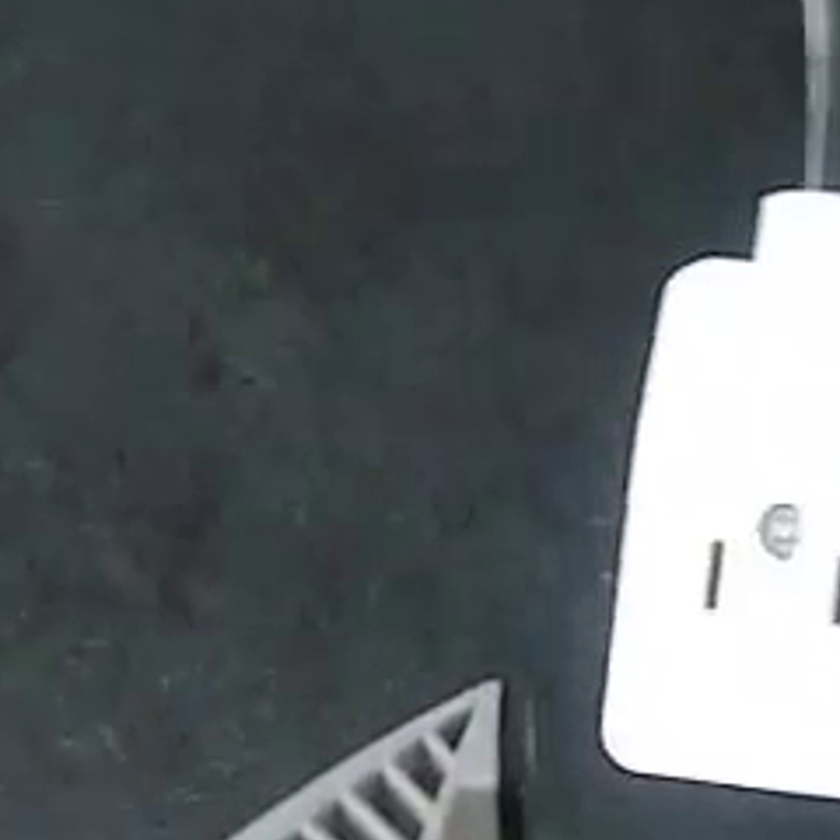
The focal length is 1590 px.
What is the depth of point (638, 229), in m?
0.17
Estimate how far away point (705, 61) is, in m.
0.17
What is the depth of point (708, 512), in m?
0.15
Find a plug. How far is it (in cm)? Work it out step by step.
Position in the image: (796, 453)
Endpoints: (756, 789), (826, 195)
Size in pixels = √((826 − 756)² + (789 − 195)²) = 598 px
Actual size ≈ 5.7 cm
Distance = focal length × actual size / size in pixels = 1590 × 5.7 / 598 = 15.2 cm
